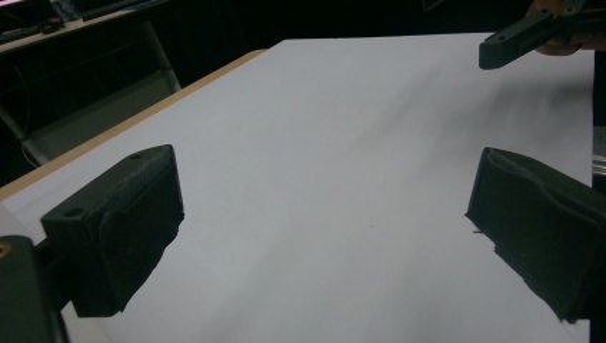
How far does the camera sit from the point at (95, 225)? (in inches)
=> 2.4 inches.
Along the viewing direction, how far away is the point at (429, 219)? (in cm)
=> 21.0 centimeters.
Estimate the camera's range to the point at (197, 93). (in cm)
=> 50.8 centimeters.
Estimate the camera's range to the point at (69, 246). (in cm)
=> 6.0 centimeters.
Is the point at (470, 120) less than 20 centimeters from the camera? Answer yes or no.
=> No.
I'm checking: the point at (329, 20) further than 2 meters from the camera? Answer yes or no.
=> No.
